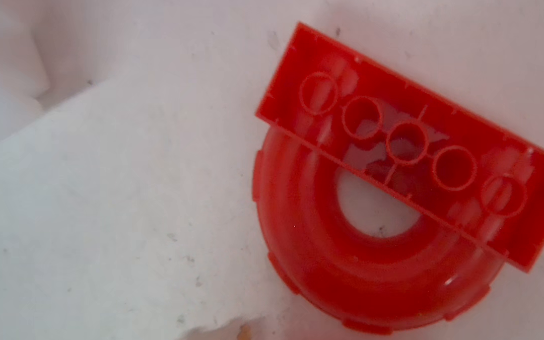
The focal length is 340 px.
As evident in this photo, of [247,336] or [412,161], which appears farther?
[247,336]

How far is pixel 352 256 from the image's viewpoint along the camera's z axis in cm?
11.3

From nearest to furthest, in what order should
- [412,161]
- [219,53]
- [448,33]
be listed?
[412,161], [448,33], [219,53]

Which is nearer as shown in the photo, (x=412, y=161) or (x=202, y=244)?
(x=412, y=161)

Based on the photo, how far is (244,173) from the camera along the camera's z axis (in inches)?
5.39

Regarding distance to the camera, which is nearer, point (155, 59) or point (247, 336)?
point (247, 336)

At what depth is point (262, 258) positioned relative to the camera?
0.131m

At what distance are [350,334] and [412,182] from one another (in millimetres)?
59

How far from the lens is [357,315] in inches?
4.25

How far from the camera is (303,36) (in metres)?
0.112

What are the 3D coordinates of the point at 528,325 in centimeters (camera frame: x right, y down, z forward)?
(8.9, 5.1, 10.2)

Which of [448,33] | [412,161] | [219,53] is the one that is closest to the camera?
[412,161]

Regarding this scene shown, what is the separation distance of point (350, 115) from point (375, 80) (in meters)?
0.013

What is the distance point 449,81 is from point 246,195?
87 mm

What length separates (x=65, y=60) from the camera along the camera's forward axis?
163 mm

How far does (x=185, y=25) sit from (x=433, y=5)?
0.325 feet

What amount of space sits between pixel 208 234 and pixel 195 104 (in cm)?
5.0

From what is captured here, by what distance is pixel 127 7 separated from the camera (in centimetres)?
15.8

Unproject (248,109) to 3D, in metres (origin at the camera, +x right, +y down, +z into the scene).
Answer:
(-0.008, -0.022, 0.139)

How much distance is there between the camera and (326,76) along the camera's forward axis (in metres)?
0.109

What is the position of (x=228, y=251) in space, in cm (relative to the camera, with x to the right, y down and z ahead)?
(-1.6, 3.0, 13.5)

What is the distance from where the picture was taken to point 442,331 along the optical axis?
0.110m

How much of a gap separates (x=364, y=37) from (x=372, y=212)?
2.50 inches
